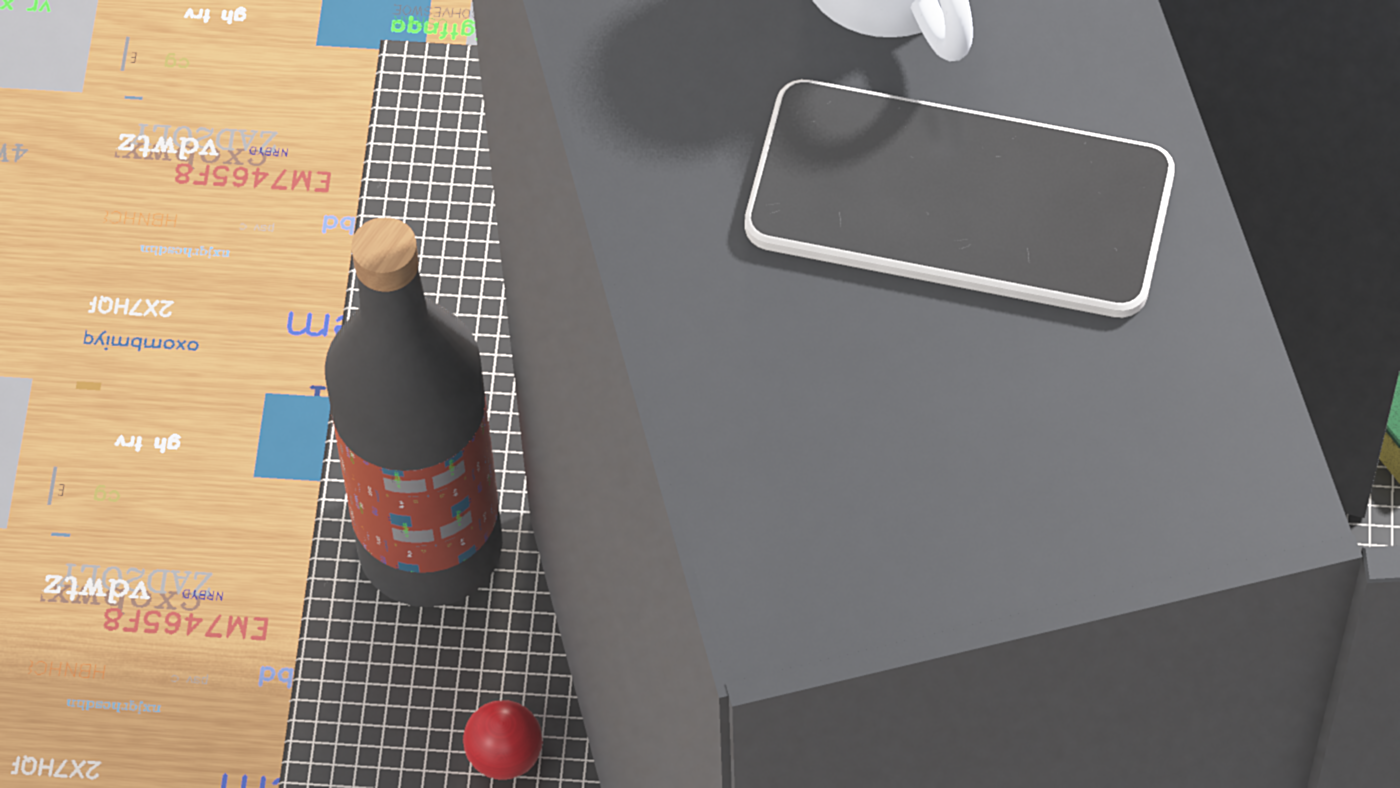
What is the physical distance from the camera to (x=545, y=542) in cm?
228.5

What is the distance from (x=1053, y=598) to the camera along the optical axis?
1.57 metres

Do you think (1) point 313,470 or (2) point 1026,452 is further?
(1) point 313,470

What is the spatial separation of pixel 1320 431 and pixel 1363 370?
0.07 metres

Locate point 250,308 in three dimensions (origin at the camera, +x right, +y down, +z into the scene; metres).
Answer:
(-0.311, -0.059, 3.135)

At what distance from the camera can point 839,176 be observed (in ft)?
5.39

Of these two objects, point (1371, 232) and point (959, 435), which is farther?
point (1371, 232)

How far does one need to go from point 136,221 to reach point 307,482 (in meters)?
0.24

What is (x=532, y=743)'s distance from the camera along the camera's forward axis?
227.0cm

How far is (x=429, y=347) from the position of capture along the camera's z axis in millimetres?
2156

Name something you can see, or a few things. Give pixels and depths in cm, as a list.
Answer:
- phone (960,198): 163.7 cm
- bottle (412,430): 217.8 cm

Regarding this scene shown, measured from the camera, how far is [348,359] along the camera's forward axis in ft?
7.12

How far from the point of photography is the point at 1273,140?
207.4 cm

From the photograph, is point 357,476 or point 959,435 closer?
point 959,435

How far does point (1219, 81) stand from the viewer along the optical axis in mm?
2045

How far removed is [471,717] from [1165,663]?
0.73 m

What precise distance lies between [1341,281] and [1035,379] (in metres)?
0.58

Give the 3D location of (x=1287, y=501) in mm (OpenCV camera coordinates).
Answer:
(205, 38, 1584)
